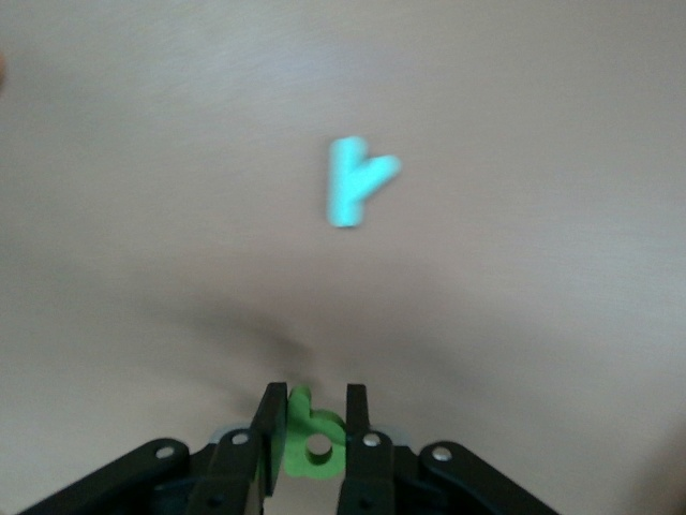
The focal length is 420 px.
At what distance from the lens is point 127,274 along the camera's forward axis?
0.577 feet

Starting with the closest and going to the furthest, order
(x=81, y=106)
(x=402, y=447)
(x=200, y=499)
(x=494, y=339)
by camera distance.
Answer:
1. (x=200, y=499)
2. (x=402, y=447)
3. (x=81, y=106)
4. (x=494, y=339)

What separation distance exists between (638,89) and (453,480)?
0.583 ft

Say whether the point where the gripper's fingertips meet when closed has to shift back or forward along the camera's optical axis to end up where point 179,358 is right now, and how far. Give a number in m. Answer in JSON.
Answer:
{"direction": "forward", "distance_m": 0.019}

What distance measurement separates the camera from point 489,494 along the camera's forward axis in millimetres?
95

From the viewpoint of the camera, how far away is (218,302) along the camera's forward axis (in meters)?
0.180

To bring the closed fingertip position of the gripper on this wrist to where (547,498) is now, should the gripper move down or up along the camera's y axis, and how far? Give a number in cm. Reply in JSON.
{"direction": "down", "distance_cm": 6.0}

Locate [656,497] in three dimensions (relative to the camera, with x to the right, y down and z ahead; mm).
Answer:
(157, 120, 208)

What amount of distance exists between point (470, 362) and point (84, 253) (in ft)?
0.577

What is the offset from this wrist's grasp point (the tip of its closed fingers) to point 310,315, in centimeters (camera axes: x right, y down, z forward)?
(-0.5, -3.5, 1.9)

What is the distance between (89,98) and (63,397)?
5.09 inches

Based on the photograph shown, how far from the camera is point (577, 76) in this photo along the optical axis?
17.4 cm

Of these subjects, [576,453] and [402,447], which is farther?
[576,453]

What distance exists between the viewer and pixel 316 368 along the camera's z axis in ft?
0.614

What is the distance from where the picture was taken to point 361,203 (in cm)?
17.7

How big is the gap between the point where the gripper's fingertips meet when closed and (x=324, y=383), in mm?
25

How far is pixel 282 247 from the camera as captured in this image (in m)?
0.178

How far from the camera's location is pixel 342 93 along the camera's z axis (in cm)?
16.9

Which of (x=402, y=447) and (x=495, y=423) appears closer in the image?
(x=402, y=447)

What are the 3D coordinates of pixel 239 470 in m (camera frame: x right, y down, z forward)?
(-0.027, 0.053, 0.104)

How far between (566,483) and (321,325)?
0.147 m

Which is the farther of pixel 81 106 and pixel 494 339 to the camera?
pixel 494 339

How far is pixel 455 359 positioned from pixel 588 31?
0.151 meters

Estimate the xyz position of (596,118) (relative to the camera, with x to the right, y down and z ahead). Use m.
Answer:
(0.108, -0.061, 0.177)

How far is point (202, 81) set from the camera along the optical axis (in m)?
0.165

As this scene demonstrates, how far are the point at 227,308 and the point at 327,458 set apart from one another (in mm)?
74

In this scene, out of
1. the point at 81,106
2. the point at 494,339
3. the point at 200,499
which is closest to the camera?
the point at 200,499
